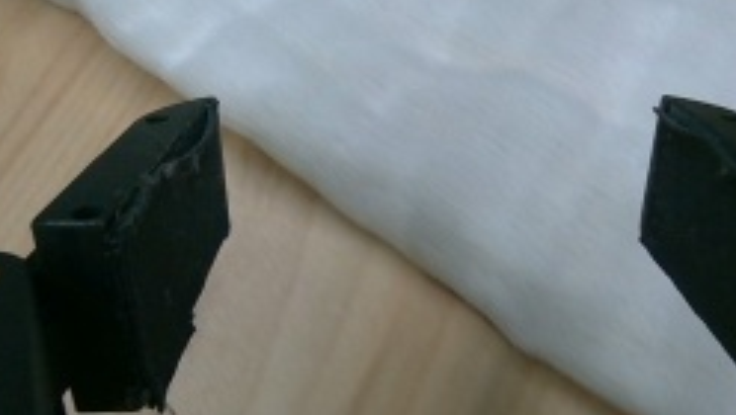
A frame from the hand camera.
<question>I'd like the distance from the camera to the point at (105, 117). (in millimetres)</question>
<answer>177 millimetres</answer>
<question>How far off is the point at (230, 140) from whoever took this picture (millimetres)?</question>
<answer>169 millimetres</answer>
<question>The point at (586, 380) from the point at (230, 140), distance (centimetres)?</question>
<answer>10.3 centimetres</answer>
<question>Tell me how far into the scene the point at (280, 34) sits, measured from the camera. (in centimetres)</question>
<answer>16.6 centimetres</answer>
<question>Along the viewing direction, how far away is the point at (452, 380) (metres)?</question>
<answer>0.140 metres</answer>
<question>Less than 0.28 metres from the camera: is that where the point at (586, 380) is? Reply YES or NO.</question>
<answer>YES</answer>
